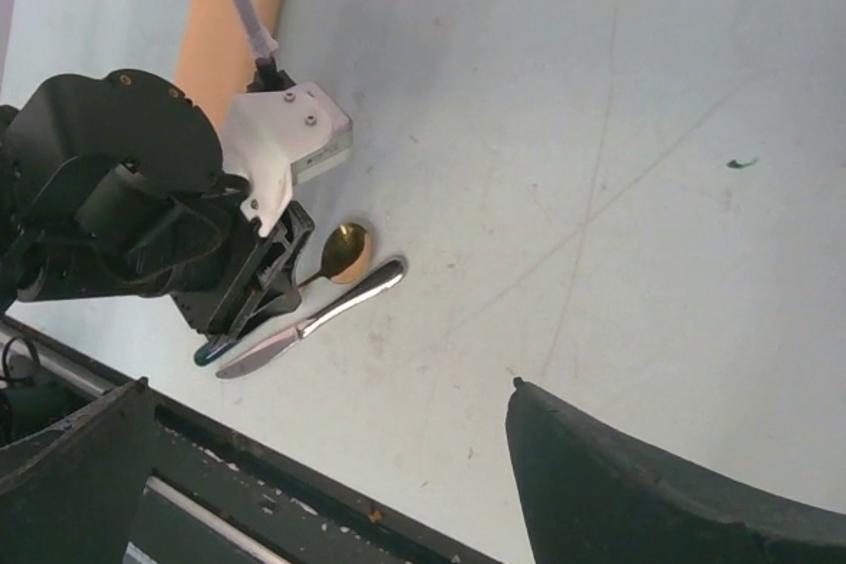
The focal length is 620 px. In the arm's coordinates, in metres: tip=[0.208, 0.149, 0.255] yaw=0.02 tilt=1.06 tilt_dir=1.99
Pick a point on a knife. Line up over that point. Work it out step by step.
Knife: pixel (387, 274)
Where the gripper would land: (579, 365)
Error right in the picture ≈ -0.123 m
Error up in the picture ≈ 0.059 m
Picture right, in the arm's axes = (cos(yaw), sin(yaw)) = (cos(0.02), sin(0.02)) = (1.000, 0.020)
Picture up, in the arm's axes = (-sin(yaw), cos(yaw)) = (-0.020, 1.000)
Move = error right · picture right + error up · picture up = -0.123 · (1.000, 0.020) + 0.059 · (-0.020, 1.000) = (-0.124, 0.057) m
Target = tip + move = (0.208, 0.149) + (-0.124, 0.057) = (0.084, 0.206) m
Length of the move = √((-0.124)² + 0.057²) = 0.136 m
Lined up before moving (within 0.02 m)? 0.136 ≥ 0.02, so no
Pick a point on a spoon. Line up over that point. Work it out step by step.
Spoon: pixel (349, 241)
Where the gripper would land: (579, 365)
Error right in the picture ≈ -0.150 m
Error up in the picture ≈ 0.084 m
Picture right, in the arm's axes = (cos(yaw), sin(yaw)) = (cos(0.02), sin(0.02)) = (1.000, 0.020)
Picture up, in the arm's axes = (-sin(yaw), cos(yaw)) = (-0.020, 1.000)
Move = error right · picture right + error up · picture up = -0.150 · (1.000, 0.020) + 0.084 · (-0.020, 1.000) = (-0.152, 0.081) m
Target = tip + move = (0.208, 0.149) + (-0.152, 0.081) = (0.056, 0.230) m
Length of the move = √((-0.152)² + 0.081²) = 0.172 m
Lined up before moving (within 0.02 m)? 0.172 ≥ 0.02, so no
